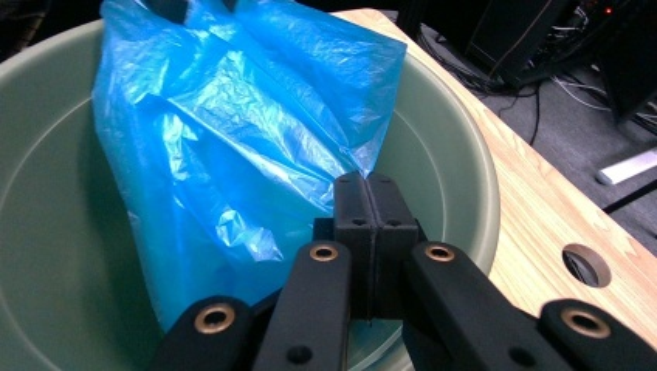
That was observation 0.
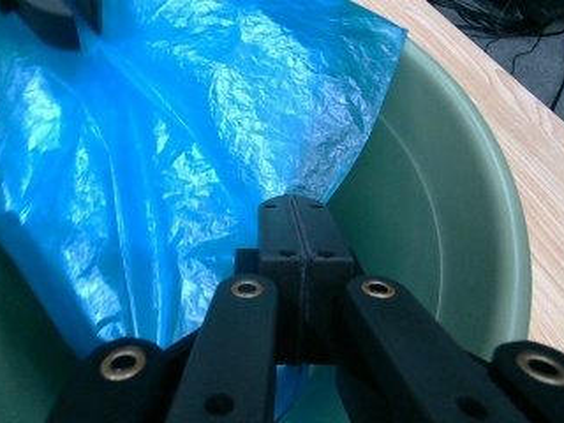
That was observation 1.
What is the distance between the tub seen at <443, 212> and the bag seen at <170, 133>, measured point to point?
distance from the tub seen at <443, 212> to the bag seen at <170, 133> is roughly 0.102m
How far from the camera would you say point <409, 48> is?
From the viewpoint of this photo, point <409, 48> is 0.144m away.
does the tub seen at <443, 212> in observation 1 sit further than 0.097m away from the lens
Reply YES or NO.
YES
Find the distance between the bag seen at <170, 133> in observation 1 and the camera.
The photo places the bag seen at <170, 133> in observation 1 at a depth of 0.140m.
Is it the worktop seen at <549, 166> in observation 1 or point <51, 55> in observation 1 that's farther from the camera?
Between the worktop seen at <549, 166> in observation 1 and point <51, 55> in observation 1, the object deeper in the scene is the worktop seen at <549, 166> in observation 1.
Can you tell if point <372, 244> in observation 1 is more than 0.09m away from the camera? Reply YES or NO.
YES
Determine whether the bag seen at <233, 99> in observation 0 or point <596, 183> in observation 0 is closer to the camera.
Depth-wise, of the bag seen at <233, 99> in observation 0 and point <596, 183> in observation 0, the nearer is the bag seen at <233, 99> in observation 0.
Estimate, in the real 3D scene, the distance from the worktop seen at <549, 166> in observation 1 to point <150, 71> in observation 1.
Measured point to point, the worktop seen at <549, 166> in observation 1 and point <150, 71> in observation 1 are 0.379m apart.
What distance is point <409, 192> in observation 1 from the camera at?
Point <409, 192> in observation 1 sits 0.156m from the camera.
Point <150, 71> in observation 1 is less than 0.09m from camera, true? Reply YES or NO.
NO
